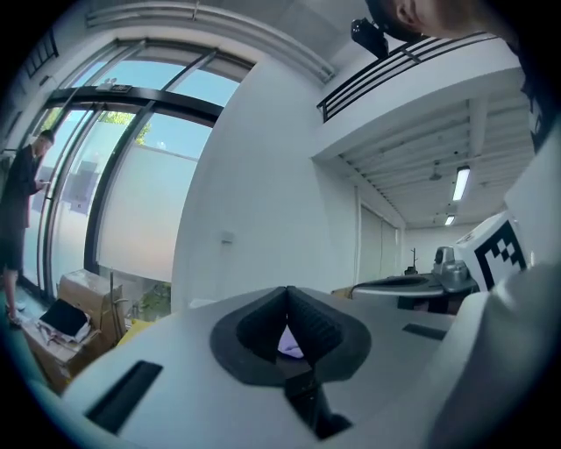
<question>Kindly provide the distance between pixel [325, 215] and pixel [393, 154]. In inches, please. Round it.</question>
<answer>Approximately 54 in</answer>
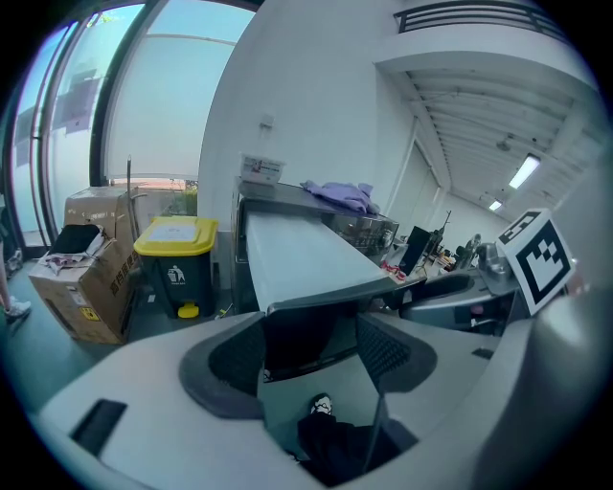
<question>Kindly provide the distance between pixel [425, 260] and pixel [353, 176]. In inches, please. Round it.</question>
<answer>Approximately 135 in</answer>
